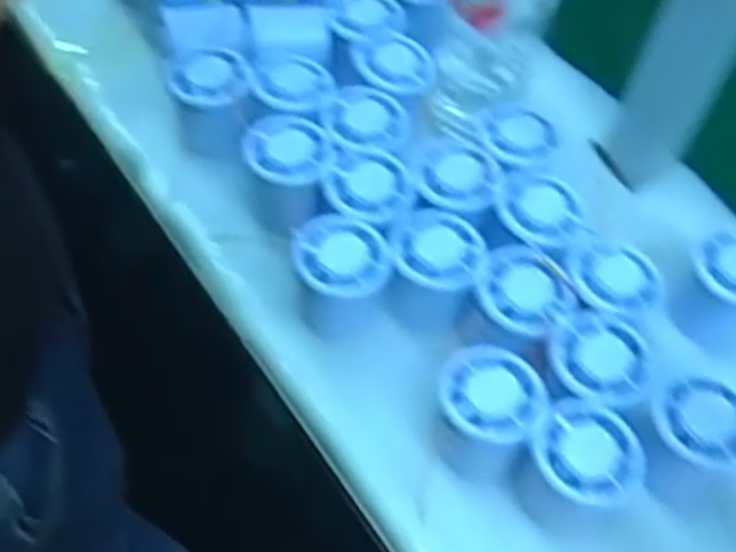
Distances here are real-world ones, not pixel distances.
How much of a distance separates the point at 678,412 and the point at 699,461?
0.03 m

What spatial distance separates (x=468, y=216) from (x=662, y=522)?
20.8 cm

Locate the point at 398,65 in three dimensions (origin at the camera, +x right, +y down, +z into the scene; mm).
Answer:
(21, -147, 622)

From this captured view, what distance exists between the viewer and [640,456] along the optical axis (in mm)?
473

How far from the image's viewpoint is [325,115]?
1.935ft

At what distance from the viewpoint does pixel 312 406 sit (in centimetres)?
53.3

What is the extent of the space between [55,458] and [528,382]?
24.8cm

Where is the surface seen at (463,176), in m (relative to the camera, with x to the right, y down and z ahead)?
(0.061, -0.063, 0.570)

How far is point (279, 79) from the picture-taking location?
601 mm

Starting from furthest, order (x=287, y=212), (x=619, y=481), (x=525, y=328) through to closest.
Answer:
(x=287, y=212), (x=525, y=328), (x=619, y=481)

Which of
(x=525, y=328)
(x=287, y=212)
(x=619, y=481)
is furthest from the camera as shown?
(x=287, y=212)

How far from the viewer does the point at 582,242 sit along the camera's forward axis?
0.55 meters

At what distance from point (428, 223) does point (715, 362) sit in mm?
201

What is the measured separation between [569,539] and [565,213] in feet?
0.64

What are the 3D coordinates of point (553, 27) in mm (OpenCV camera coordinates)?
(160, -213, 772)

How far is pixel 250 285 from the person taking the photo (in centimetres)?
57.5

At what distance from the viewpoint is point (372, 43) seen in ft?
2.07

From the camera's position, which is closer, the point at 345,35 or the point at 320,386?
the point at 320,386

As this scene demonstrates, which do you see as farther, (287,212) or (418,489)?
(287,212)

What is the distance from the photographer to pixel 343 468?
51.6 centimetres

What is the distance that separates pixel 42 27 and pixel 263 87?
0.24 m

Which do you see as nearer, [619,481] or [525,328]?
[619,481]

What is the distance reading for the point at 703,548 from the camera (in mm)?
501
